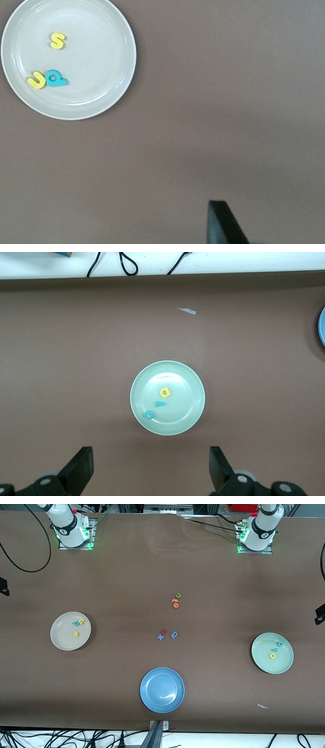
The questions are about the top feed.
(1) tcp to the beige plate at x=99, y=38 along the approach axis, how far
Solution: 0.393 metres
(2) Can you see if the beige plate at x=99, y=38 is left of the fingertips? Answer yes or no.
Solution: Yes
